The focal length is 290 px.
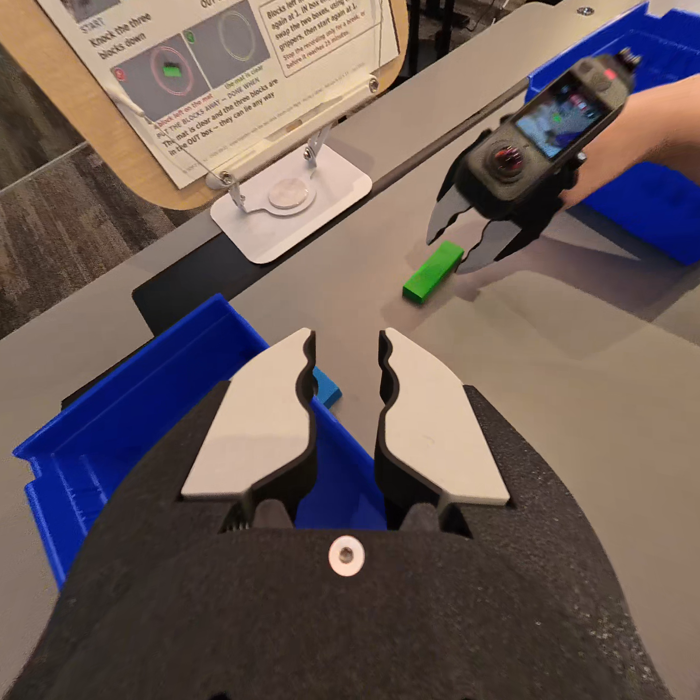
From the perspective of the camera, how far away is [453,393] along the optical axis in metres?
0.091

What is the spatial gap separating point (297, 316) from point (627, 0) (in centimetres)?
96.2

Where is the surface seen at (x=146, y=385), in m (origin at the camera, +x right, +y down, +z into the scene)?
(-0.200, 0.035, 0.289)

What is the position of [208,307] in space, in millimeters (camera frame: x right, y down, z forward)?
(-134, -41, 279)

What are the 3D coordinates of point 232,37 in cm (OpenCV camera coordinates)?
(-10.0, -26.5, 24.9)

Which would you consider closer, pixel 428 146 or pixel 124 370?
pixel 124 370

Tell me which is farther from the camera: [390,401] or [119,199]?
[119,199]

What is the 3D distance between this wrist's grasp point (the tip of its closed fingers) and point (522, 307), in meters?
0.293

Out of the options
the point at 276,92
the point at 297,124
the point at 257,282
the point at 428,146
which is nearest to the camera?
the point at 276,92

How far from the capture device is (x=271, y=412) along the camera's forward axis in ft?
0.270

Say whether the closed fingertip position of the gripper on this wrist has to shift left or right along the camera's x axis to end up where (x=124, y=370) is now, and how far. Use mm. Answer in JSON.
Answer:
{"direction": "left", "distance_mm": 201}

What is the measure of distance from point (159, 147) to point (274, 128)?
0.357ft

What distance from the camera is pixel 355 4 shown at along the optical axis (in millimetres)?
284

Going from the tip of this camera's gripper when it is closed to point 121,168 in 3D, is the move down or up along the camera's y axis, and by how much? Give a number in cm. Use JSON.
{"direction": "up", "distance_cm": 15.0}

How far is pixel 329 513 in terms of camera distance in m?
0.288

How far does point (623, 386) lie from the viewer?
0.303 meters

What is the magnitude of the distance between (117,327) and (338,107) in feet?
1.294

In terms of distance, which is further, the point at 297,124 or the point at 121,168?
the point at 297,124

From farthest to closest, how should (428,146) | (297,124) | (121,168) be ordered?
(428,146) > (297,124) > (121,168)

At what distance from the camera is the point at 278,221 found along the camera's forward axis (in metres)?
0.442

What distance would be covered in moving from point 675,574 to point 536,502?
0.331 meters

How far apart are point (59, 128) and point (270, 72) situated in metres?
2.925

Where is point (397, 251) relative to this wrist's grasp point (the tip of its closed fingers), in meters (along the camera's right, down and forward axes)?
(0.066, -0.126, 0.256)

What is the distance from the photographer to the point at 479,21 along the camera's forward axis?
185.4 centimetres

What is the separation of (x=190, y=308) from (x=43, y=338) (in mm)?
216

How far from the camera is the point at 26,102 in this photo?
2.258 metres

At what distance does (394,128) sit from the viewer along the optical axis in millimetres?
498
